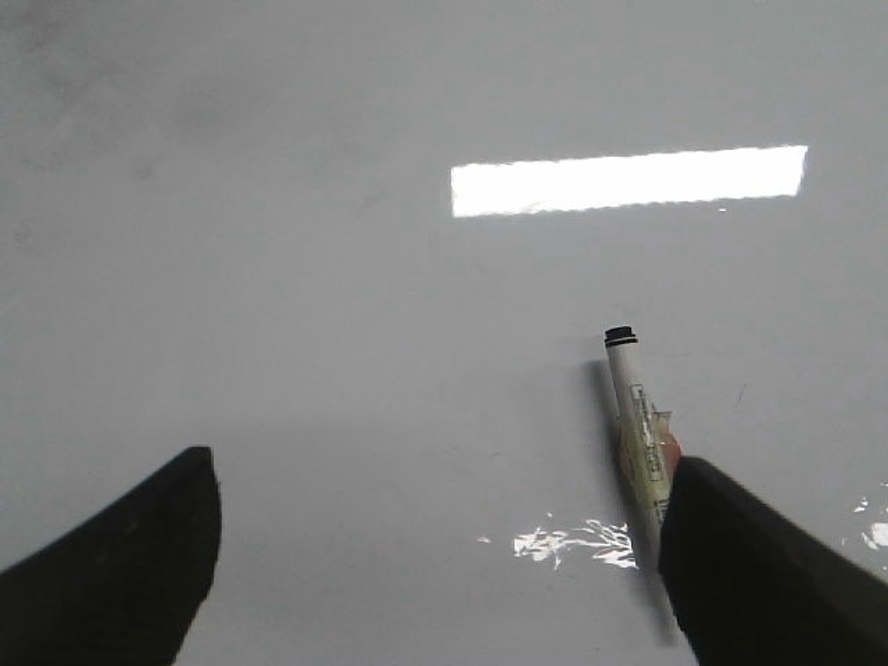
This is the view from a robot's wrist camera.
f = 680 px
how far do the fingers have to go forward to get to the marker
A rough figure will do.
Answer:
approx. 183 mm
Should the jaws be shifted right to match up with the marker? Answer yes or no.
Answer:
yes
